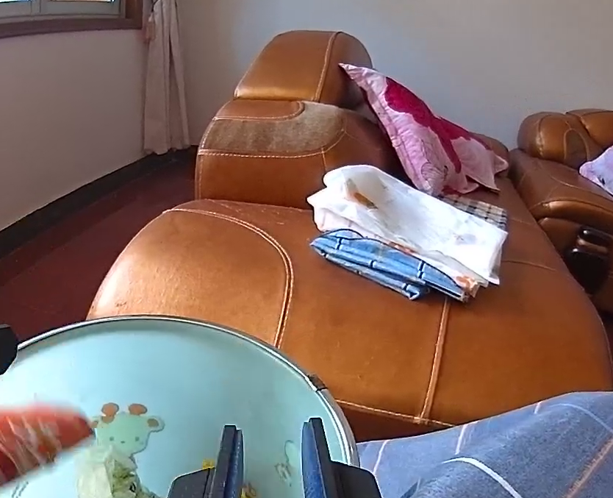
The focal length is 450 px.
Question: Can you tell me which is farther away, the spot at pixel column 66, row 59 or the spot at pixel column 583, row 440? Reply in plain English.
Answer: Ranking the spot at pixel column 66, row 59 and the spot at pixel column 583, row 440 by depth, the farther comes out as the spot at pixel column 66, row 59.

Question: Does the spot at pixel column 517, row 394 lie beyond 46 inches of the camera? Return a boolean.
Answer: False

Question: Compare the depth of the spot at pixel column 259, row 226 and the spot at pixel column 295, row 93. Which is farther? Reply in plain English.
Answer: Comparing the spot at pixel column 259, row 226 with the spot at pixel column 295, row 93, the object at greater depth is the spot at pixel column 295, row 93.

